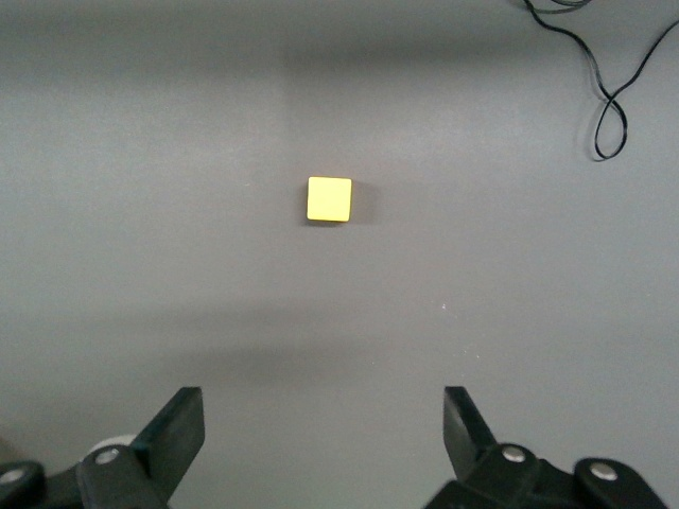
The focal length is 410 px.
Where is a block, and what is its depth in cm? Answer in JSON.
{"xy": [329, 204], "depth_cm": 49.2}
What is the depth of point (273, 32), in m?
0.507
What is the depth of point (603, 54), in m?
0.496
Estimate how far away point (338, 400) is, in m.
0.587
